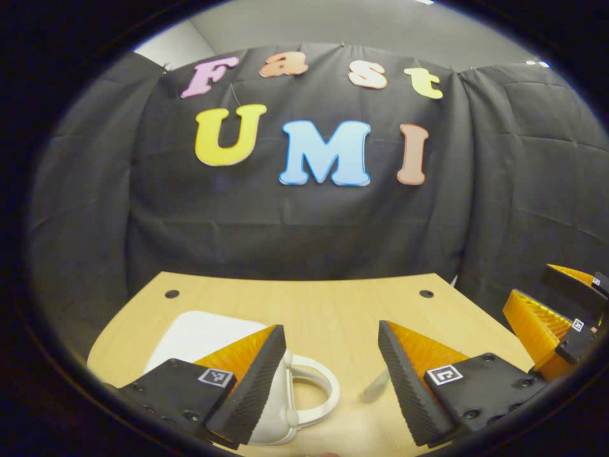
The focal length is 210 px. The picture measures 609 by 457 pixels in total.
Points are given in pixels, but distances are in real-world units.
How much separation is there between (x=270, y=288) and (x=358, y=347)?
0.41 metres

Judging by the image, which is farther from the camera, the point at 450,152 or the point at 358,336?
the point at 450,152

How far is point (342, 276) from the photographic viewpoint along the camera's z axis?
3.374 feet

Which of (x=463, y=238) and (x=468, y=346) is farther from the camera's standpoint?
(x=463, y=238)

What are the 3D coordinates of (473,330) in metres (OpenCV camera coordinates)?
(0.508, 0.359, 0.382)

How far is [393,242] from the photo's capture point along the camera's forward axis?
0.99 m

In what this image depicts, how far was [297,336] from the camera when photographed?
1.563 feet

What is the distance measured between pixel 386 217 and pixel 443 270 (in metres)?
0.57

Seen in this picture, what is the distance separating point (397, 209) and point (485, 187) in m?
0.56

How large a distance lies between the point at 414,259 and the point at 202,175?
1262 millimetres

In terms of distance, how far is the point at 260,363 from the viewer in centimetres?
8.5

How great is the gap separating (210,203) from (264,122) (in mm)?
529

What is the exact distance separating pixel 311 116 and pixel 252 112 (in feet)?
1.01

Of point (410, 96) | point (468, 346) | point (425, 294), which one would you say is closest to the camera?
point (468, 346)

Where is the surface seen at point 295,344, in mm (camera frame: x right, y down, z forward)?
(-32, 338, 444)

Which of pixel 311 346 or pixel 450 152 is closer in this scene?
pixel 311 346

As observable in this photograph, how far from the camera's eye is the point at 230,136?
2.932 ft

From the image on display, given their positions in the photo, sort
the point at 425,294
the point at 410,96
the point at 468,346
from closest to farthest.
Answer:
1. the point at 468,346
2. the point at 425,294
3. the point at 410,96

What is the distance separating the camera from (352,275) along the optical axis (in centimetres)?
102.9

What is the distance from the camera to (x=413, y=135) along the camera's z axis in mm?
843

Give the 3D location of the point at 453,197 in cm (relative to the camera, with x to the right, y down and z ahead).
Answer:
(84.2, -21.2, 92.3)

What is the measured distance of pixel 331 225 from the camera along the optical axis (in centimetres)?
97.9

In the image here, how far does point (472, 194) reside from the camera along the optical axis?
2.932 feet
